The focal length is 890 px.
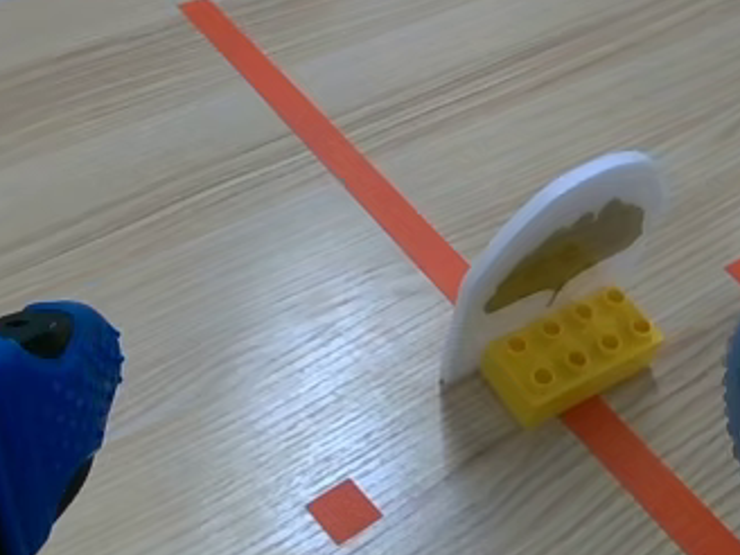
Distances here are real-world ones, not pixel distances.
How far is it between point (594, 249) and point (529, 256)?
3.5 cm

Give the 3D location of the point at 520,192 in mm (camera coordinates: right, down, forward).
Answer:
(72, -40, 428)

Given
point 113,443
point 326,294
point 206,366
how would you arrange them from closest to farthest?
point 113,443 → point 206,366 → point 326,294

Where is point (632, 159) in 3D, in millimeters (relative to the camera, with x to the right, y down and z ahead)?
(87, -39, 298)

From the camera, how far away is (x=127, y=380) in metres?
0.347

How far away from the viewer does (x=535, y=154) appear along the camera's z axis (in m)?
0.448

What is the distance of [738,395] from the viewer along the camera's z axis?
11.2 centimetres

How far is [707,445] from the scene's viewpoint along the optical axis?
0.337 m

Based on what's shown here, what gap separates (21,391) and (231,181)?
0.338 metres

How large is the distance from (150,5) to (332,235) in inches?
8.59

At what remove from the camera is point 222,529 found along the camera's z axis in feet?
1.007

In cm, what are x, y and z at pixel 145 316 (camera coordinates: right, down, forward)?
(-9.4, 1.7, 36.9)

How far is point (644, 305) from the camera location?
384mm

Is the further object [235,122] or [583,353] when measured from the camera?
[235,122]

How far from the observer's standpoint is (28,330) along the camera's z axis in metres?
0.100

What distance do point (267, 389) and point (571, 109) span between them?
234mm

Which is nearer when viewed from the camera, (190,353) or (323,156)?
(190,353)

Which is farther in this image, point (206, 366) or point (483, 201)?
point (483, 201)

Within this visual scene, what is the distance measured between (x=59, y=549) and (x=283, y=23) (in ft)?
1.081

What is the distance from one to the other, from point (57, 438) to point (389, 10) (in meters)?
0.466

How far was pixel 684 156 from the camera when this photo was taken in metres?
0.451

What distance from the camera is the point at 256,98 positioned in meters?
0.470

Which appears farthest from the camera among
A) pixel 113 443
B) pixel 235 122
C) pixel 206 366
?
pixel 235 122
